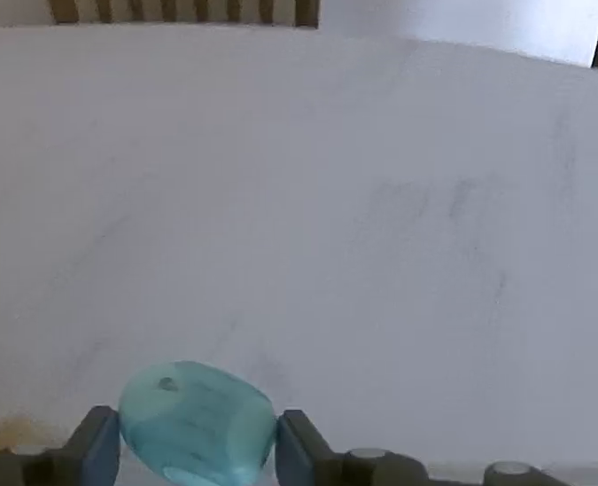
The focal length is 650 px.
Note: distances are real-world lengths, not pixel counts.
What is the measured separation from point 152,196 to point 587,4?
950mm

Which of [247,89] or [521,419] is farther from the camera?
[247,89]

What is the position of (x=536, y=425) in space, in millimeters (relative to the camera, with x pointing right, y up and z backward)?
(74, -54, -188)

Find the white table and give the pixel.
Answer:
(304, 196)

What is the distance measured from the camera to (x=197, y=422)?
0.119 m

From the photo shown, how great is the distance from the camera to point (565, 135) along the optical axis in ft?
0.962

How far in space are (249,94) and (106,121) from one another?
6.9cm

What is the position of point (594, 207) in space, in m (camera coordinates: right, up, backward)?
(0.125, 0.016, -0.258)

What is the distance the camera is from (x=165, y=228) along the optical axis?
246 millimetres

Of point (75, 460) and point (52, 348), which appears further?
point (52, 348)

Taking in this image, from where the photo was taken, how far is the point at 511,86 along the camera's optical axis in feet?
1.052

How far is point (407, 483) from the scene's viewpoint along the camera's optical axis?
0.282 feet

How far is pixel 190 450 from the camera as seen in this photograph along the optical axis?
118 mm

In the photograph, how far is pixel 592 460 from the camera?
179mm

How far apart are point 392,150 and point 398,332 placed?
96 mm

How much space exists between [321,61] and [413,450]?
0.709ft

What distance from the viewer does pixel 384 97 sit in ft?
1.017

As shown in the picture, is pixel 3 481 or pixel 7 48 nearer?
pixel 3 481
